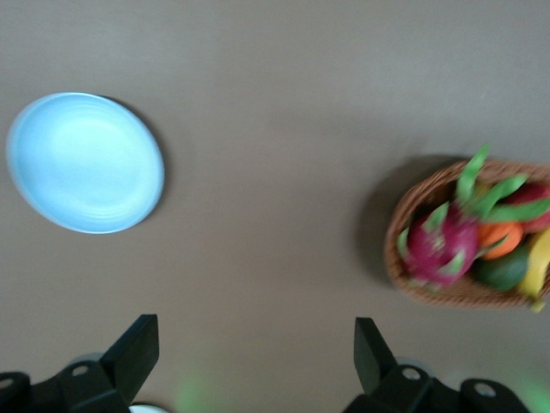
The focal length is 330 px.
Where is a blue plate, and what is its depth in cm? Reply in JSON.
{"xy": [84, 159], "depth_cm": 47.7}
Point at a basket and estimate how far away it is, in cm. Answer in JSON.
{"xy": [428, 194], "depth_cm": 49.8}
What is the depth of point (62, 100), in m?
0.442
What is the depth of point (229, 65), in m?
0.459
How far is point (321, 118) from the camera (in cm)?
49.3
